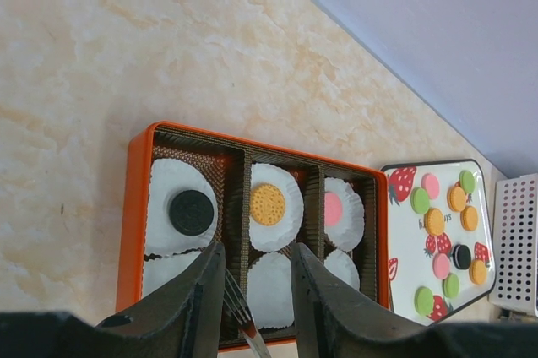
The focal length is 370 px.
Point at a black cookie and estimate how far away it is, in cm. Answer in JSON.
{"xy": [192, 212], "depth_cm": 36.8}
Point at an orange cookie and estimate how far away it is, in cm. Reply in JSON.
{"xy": [267, 203], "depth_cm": 41.9}
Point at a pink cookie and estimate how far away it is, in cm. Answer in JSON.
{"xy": [332, 208], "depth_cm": 48.4}
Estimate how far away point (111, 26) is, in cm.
35.0
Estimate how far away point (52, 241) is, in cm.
30.6
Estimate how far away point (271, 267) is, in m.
0.422
